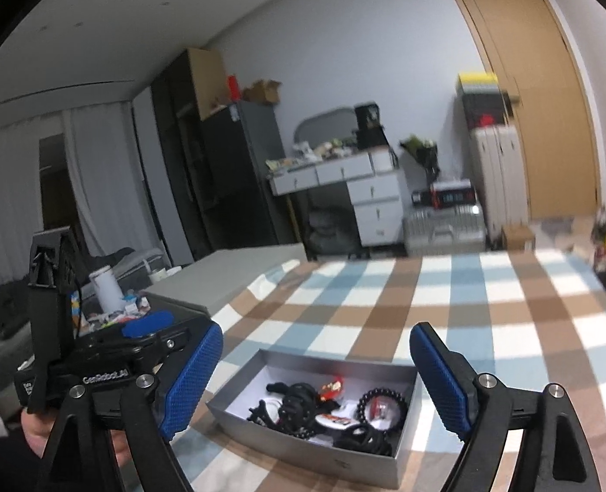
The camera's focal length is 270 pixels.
[request] Depth estimate for the point at <287, 269>, please. Report lengths in meters. Leave out the unit.
[reply] 0.67
[request] For this image, is the point at <313, 65> less than 4 m away from the camera?
[reply] yes
[request] Distance, the point at <488, 209> to the point at <313, 65> in meters? Leave out the unit.
[reply] 1.82
[request] Which one is closer up, the point at <301, 201> or the point at <516, 346>?
[reply] point at <516, 346>
[request] Tell me the distance from the camera to the point at <488, 209>. Report lengths in meters. Leave out the unit.
[reply] 1.30
[request] How far away does the point at <107, 130> sit from the point where this was shot in meters? Leave out the unit.
[reply] 2.50
[request] How far is the point at <340, 48> from where the picture was taken in meters? Leave out the unit.
[reply] 1.80
